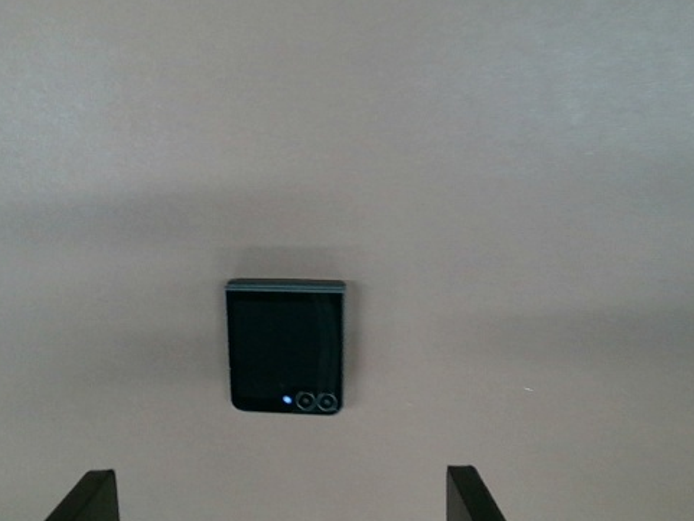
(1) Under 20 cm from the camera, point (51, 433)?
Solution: no
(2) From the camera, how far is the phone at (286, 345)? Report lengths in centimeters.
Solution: around 33.2 cm
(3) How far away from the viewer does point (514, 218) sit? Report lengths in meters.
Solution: around 0.325 m
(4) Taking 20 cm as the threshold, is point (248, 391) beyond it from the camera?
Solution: yes
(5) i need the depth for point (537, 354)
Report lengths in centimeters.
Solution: around 34.1 cm
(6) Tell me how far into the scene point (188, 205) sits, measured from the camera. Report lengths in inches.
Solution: around 13.1 in
